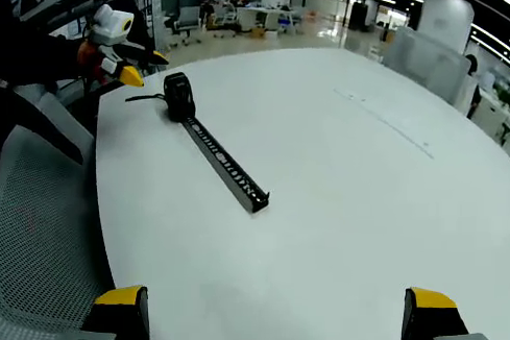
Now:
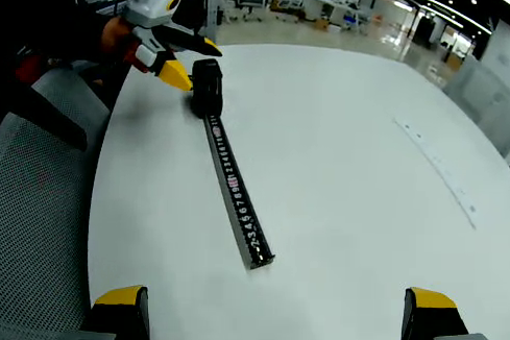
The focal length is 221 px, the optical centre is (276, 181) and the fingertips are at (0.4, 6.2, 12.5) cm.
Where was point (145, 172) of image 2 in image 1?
[143, 169]
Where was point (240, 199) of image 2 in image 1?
[232, 170]
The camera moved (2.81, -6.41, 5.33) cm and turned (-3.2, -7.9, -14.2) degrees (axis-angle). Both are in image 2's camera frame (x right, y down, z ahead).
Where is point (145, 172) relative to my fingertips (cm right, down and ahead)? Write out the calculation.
In image 1: (143, 169)
Lens distortion: large, but it mostly cancels out here
With the camera's turn undone = (143, 169) rotated by (3.2, 7.9, 14.2) degrees = (188, 131)
Parallax in x = 188 - 145 = 43 px
Pixels from centre = 188 - 276 = -88 px
Depth = (focal length * move right - pixels from centre * move ahead) / parallax = (221 * 2.81 - (-88) * 5.33) / 43 = (621.01 - (-469.04)) / 43 = 1090.05 / 43 = 25.3 cm
Right of the camera: about -17.2 cm
Down from the camera: about -1.2 cm
From the fingertips = (right, down, depth) - fingertips = (-17.2, -1.2, 25.3) - (0.4, 6.2, 12.5) = (-17.6, -7.4, 12.8) cm
Would the fingertips close on that exact spot? no
